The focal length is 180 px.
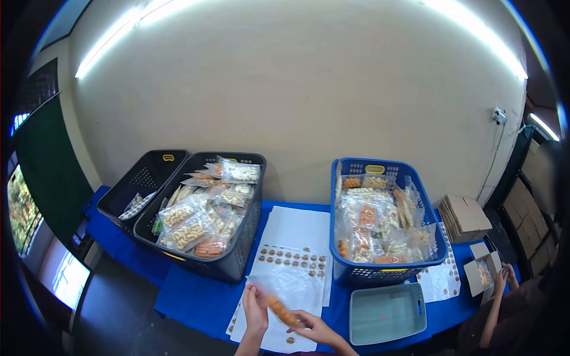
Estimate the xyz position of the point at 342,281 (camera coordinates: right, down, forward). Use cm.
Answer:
(21.3, 39.3, 61.0)

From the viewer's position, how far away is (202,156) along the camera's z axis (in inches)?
34.70

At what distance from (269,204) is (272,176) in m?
0.177

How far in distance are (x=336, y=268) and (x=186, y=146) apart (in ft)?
3.218

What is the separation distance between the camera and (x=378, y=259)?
1.824 ft

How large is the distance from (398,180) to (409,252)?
0.411m

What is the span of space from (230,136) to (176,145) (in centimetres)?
40.1

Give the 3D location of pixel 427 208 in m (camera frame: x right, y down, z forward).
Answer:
(0.581, 0.115, 0.591)

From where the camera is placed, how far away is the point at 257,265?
0.757m

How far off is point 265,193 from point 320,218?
336mm

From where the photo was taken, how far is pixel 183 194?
0.664 meters

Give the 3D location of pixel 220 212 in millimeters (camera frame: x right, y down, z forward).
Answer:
(-248, 117, 628)

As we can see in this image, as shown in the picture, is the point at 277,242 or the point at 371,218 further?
the point at 277,242

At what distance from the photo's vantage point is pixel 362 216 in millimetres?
664

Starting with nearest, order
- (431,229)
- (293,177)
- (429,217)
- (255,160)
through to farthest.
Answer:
(431,229) → (429,217) → (255,160) → (293,177)

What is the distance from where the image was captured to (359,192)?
83.6 cm

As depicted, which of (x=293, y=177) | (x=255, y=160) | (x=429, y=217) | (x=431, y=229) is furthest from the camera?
(x=293, y=177)

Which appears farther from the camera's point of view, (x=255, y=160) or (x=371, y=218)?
(x=255, y=160)

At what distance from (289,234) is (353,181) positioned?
0.420 metres

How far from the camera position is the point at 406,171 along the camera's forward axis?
79.1 cm

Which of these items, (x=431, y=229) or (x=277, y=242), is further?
(x=277, y=242)

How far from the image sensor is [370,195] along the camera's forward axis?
80.0cm

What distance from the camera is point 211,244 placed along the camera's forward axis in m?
0.514
